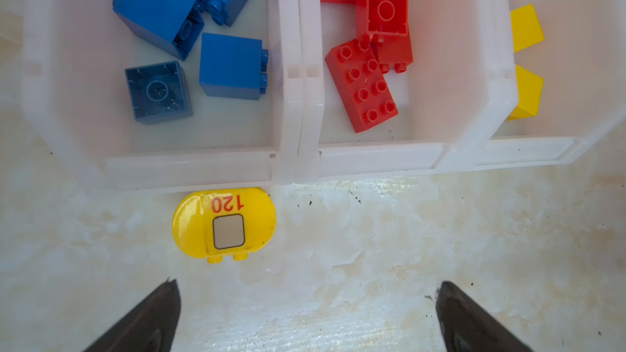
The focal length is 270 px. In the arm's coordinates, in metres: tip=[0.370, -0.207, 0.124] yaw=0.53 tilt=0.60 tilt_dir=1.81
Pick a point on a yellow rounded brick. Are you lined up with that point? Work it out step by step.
Yellow rounded brick: at (224, 225)
Going straight down, the gripper lands at: (276, 230)
Offset right in the image ≈ -0.036 m
Offset up in the image ≈ 0.011 m
Image right, in the arm's axes = (cos(yaw), sin(yaw)) = (cos(0.53), sin(0.53)) = (0.863, 0.506)
Image up, in the arm's axes = (-sin(yaw), cos(yaw)) = (-0.506, 0.863)
Move = offset right × image right + offset up × image up = -0.036 × (0.863, 0.506) + 0.011 × (-0.506, 0.863) = (-0.037, -0.009) m
Target = tip + move = (0.370, -0.207) + (-0.037, -0.009) = (0.333, -0.216) m
Length of the move = √((-0.037)² + (-0.009)²) = 0.038 m
Lined up (within 0.02 m)? 0.038 ≥ 0.02, so no
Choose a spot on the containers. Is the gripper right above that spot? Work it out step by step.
Containers: at (187, 166)
Going straight down, the gripper lands at: (276, 230)
Offset right in the image ≈ -0.056 m
Offset up in the image ≈ 0.045 m
Image right, in the arm's axes = (cos(yaw), sin(yaw)) = (cos(0.53), sin(0.53)) = (0.863, 0.506)
Image up, in the arm's axes = (-sin(yaw), cos(yaw)) = (-0.506, 0.863)
Move = offset right × image right + offset up × image up = -0.056 × (0.863, 0.506) + 0.045 × (-0.506, 0.863) = (-0.071, 0.010) m
Target = tip + move = (0.370, -0.207) + (-0.071, 0.010) = (0.299, -0.197) m
Length of the move = √((-0.071)² + 0.010²) = 0.072 m
Lined up (within 0.02 m)? 0.072 ≥ 0.02, so no
